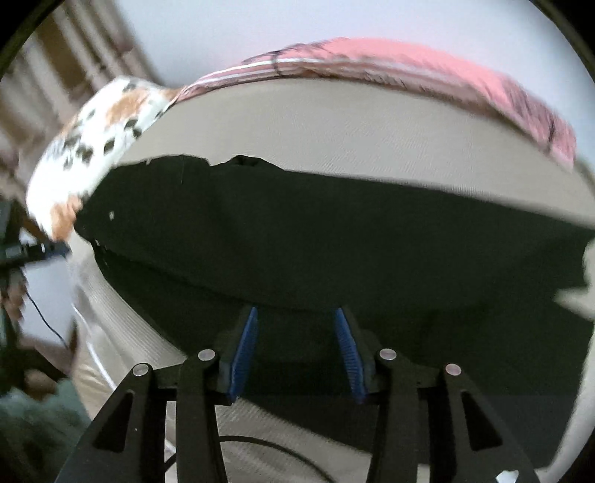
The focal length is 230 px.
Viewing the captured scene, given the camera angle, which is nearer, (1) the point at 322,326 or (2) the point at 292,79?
(1) the point at 322,326

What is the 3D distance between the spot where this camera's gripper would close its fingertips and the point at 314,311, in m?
0.049

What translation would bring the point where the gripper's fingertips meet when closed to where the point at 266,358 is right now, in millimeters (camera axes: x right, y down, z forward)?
(-24, 47, 34)

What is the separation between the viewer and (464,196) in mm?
201

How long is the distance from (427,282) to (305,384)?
0.128 meters

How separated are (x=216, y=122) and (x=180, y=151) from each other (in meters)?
0.092

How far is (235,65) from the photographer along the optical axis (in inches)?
16.93

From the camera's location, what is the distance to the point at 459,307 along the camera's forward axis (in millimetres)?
152

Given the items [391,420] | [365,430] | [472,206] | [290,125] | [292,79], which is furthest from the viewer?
[292,79]

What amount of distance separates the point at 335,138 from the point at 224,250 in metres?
0.206

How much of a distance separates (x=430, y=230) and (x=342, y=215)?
3.50 inches

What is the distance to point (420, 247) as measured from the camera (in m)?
0.186

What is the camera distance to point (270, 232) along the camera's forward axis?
213 millimetres

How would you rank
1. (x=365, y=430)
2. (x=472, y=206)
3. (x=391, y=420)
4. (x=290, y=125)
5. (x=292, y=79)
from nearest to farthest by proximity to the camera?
1. (x=391, y=420)
2. (x=365, y=430)
3. (x=472, y=206)
4. (x=290, y=125)
5. (x=292, y=79)

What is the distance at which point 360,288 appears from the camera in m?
0.178

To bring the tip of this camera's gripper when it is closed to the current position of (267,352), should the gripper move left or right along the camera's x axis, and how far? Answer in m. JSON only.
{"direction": "left", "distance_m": 0.023}

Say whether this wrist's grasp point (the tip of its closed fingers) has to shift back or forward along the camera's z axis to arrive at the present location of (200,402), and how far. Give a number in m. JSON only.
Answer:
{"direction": "back", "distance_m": 0.076}

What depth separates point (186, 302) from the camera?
196mm

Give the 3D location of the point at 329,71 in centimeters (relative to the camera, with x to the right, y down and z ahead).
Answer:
(6.7, -36.4, 35.5)

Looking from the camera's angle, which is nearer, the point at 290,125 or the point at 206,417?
the point at 206,417

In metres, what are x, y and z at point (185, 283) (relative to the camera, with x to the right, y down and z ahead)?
(-0.109, 0.032, 0.206)

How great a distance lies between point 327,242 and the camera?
0.203m

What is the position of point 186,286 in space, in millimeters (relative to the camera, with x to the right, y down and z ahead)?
(-107, 35, 204)

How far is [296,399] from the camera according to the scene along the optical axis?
0.149m

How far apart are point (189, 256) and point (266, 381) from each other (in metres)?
0.142

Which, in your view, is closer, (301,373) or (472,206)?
(301,373)

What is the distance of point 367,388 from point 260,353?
116 mm
